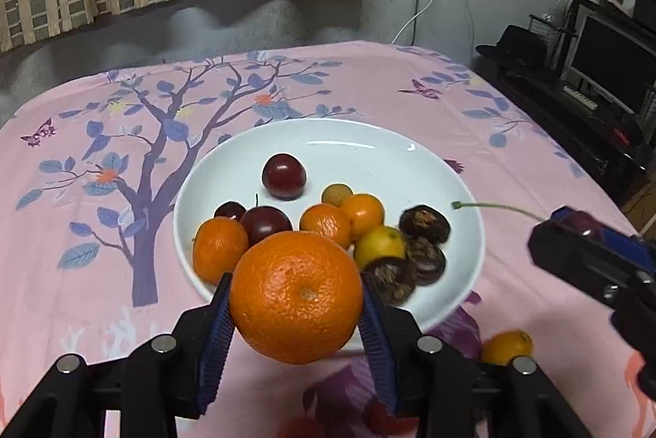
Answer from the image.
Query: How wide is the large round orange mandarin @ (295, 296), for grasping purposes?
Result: 4 cm.
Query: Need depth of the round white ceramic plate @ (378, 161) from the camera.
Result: 34 cm.
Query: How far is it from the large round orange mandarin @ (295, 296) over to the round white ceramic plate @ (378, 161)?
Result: 27 cm.
